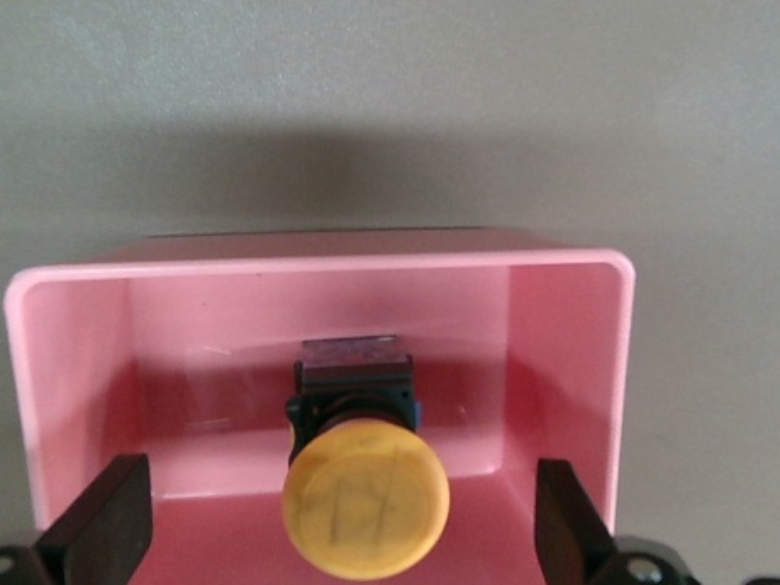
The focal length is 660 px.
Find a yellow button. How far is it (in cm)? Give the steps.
Pixel: (367, 487)
Edge pixels: (284, 499), (448, 499)
Size in pixels = 448 - 284 = 164 px
True size ≈ 3.7 cm
Depth = focal length * true size / size in pixels = 660 * 3.7 / 164 = 14.9 cm
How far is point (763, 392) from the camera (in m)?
0.256
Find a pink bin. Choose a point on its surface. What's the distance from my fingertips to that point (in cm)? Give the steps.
Where the fingertips would meet: at (349, 475), depth ≈ 16.4 cm
Pink bin: at (156, 348), depth ≈ 21.3 cm
Ahead = object depth - fingertip depth = 21.3 - 16.4 = 4.9 cm
Right of the fingertips ≈ -6.6 cm
Down from the fingertips ≈ -2.3 cm
Straight-line distance = sqrt(ahead^2 + right^2 + down^2) = sqrt(4.9^2 + (-6.6)^2 + (-2.3)^2) = 8.5 cm
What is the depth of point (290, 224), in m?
0.215
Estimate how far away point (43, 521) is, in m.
0.147
